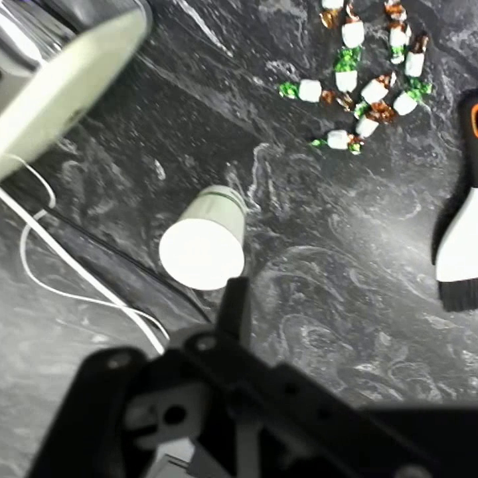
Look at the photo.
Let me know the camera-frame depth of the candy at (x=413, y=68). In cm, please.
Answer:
I'd estimate 48 cm.
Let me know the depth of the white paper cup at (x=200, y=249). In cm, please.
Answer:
I'd estimate 50 cm.
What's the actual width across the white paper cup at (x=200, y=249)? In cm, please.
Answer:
Around 8 cm across.
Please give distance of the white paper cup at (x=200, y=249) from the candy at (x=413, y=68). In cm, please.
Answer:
28 cm
